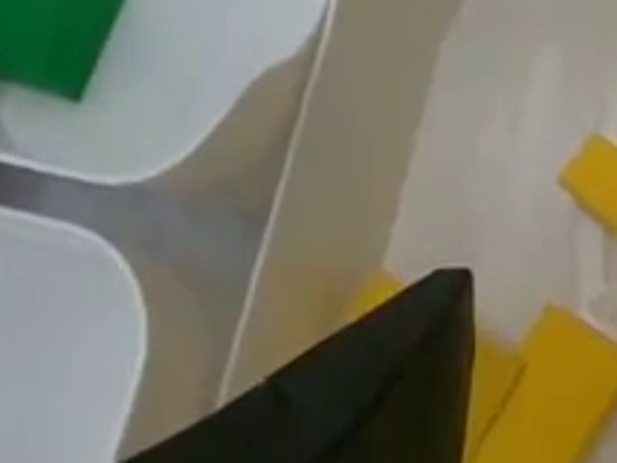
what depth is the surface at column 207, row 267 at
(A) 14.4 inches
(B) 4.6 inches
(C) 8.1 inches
C
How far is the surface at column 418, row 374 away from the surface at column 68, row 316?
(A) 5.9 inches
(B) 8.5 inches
B
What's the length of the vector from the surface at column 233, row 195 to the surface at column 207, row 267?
0.6 inches
